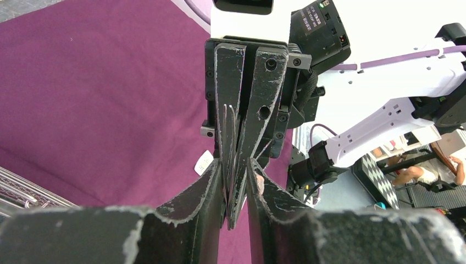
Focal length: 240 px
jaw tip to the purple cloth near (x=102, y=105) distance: 32.8 centimetres
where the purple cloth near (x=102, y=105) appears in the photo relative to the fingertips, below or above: above
